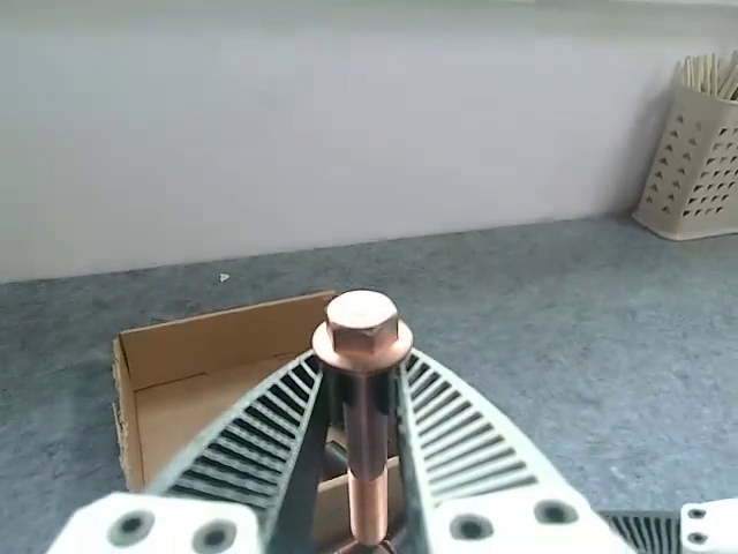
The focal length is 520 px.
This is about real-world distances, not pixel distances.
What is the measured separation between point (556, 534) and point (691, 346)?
462 mm

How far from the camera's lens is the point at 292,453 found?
94mm

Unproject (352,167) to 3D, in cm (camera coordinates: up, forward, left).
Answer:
(10.6, 50.6, 1.6)

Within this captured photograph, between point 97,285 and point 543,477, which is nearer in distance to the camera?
point 543,477

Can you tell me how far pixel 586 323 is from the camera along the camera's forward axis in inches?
18.54

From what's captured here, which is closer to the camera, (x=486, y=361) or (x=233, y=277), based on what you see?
(x=486, y=361)

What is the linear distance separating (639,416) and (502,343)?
11.2cm

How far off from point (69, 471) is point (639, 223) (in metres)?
0.653

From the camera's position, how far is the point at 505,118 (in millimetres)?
540

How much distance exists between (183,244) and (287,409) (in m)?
0.414

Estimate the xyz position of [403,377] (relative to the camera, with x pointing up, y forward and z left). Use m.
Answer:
(-0.021, 0.109, -0.007)

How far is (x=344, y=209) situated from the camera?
526mm

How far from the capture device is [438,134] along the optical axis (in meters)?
0.522

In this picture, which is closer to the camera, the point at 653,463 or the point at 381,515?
the point at 381,515

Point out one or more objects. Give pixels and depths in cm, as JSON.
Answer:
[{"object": "copper-coloured bolt", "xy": [364, 404], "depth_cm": 11.5}]

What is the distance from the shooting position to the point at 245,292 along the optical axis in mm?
464

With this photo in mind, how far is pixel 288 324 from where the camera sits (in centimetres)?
38.1

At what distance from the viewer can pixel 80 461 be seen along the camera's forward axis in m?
0.316
